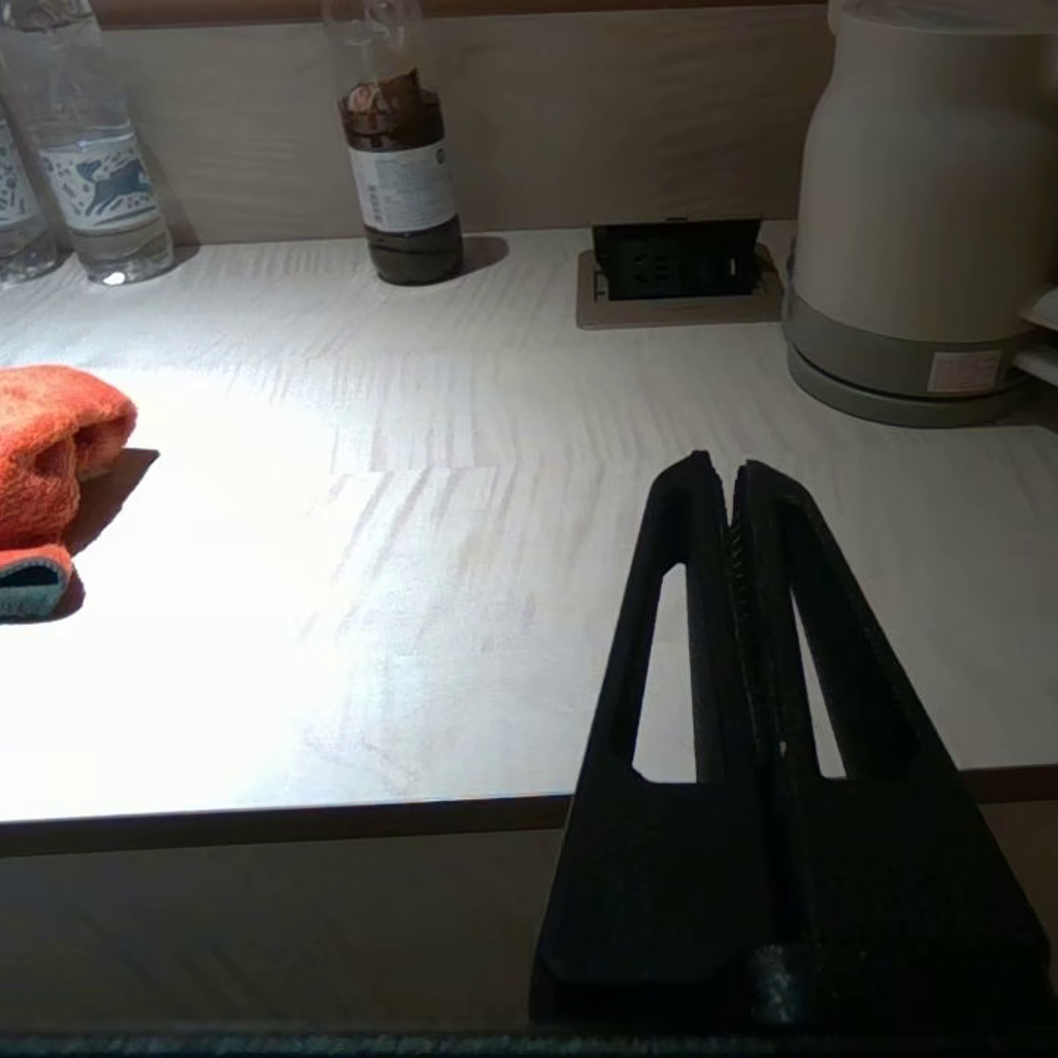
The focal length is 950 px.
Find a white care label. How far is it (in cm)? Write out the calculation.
Location: (404, 193)
Edges: (358, 193), (448, 182)
Size in the image = sqrt((448 - 358)**2 + (193 - 182)**2) = 91 px
Physical size ~ 5.9 cm
Distance = focal length * physical size / size in the image = 950 * 5.9 / 91 = 61.6 cm
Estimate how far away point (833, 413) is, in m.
0.512
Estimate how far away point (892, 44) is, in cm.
41.0
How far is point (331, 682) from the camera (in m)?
0.366
